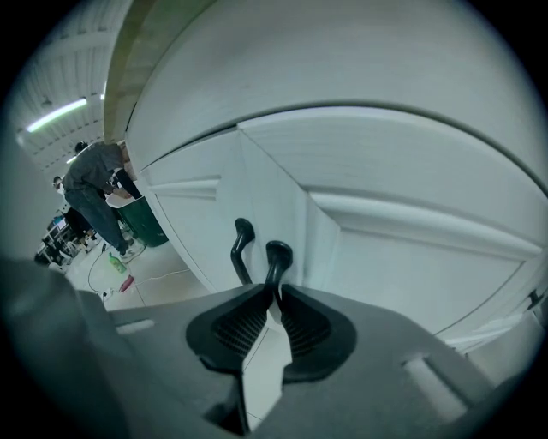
depth from camera for the door handle @ 278,255
The camera is 102 mm from the door handle @ 278,255.
Guess how far the point at 387,144 is from the lens.
The camera is 33 mm from the point at 387,144.
how far the point at 293,307 from the door handle @ 278,255
About 41 mm apart.
What's the camera's distance to the point at 227,276?
About 201 mm from the camera.
Give me the range from the camera to the point at 293,307.
83 mm or so.
What's the camera depth reading for the point at 178,297?
Somewhere near 594 mm.
What's the distance from my viewpoint to the point at 188,153?
Approximately 88 mm.
What is the depth value of the point at 302,243?
Looks like 81 mm.
